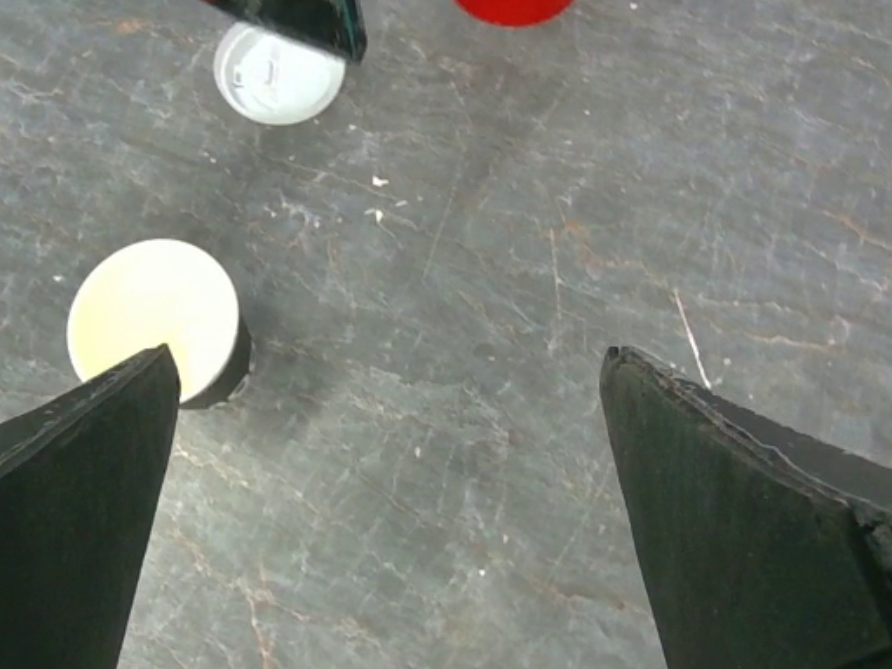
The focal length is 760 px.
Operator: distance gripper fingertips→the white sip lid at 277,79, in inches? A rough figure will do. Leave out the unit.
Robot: 17
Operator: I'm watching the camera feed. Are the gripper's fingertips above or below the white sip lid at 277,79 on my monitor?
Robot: below
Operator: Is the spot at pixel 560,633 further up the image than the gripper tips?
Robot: no
